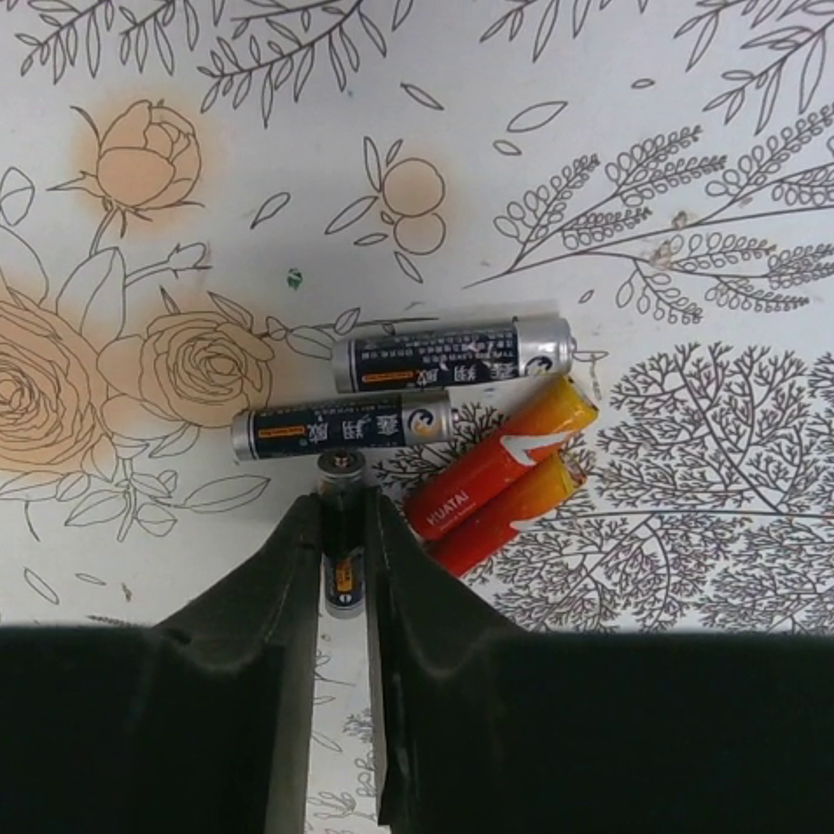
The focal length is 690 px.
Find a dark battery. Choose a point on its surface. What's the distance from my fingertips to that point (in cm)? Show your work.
Where the fingertips would meet: at (343, 510), depth ≈ 14.9 cm
Dark battery: at (387, 418), depth ≈ 12.9 cm
Forward = object depth - fingertip depth = 12.9 - 14.9 = -2.0 cm
Right of the fingertips ≈ 0.8 cm
Down from the fingertips ≈ -2.0 cm
Total distance = √(forward² + right² + down²) = √((-2.0)² + 0.8² + (-2.0)²) = 2.9 cm
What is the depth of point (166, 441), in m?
0.143
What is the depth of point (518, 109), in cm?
10.6
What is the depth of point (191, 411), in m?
0.139
